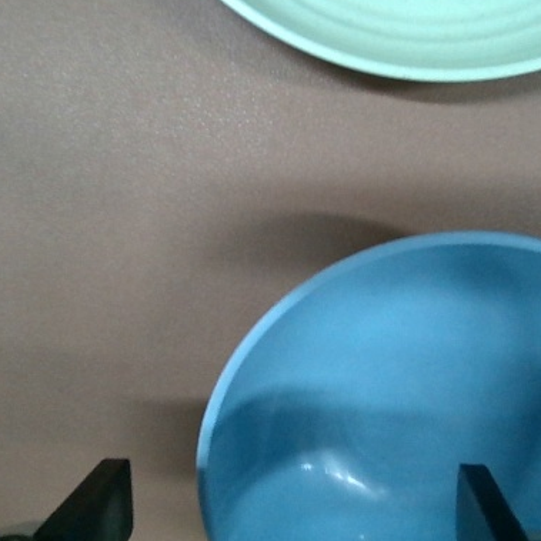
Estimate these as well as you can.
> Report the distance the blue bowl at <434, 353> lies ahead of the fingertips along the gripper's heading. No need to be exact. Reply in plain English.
Approx. 27 mm.
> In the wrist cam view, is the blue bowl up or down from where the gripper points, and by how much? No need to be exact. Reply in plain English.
Moving 37 mm up aligns it.
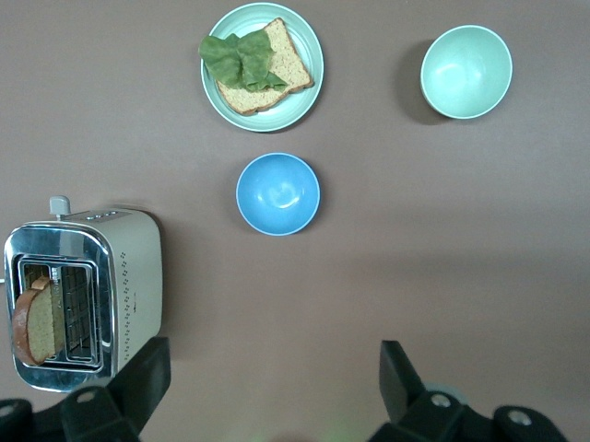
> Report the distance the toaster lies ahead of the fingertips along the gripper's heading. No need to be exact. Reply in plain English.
Approx. 312 mm.
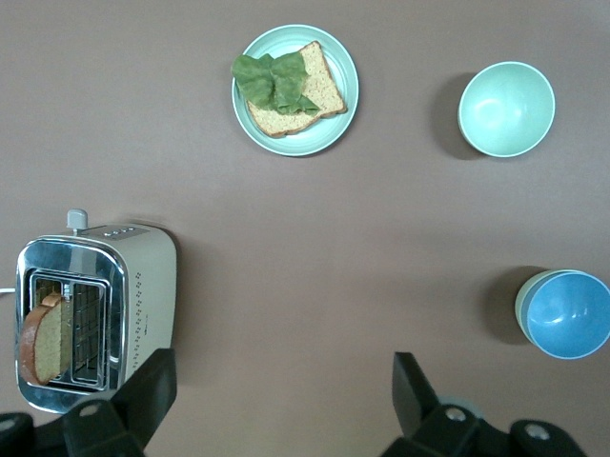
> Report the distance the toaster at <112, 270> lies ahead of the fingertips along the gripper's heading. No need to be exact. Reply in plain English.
Approx. 307 mm.
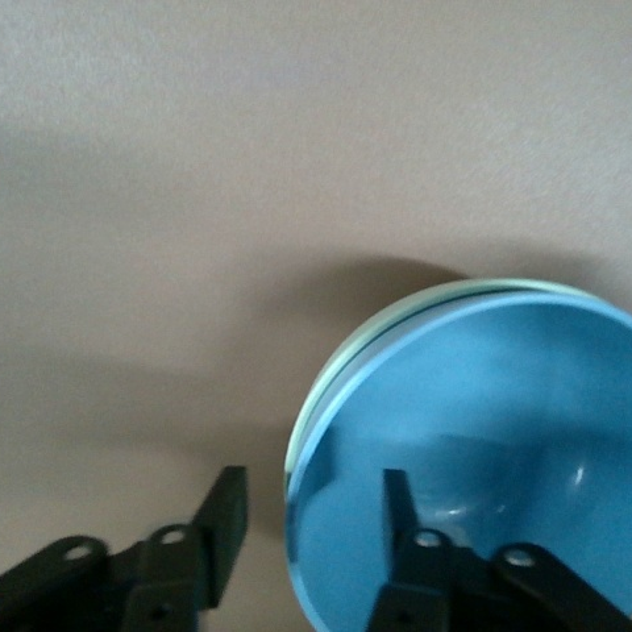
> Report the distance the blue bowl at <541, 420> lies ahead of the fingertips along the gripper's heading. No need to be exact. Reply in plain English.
Approx. 39 mm.
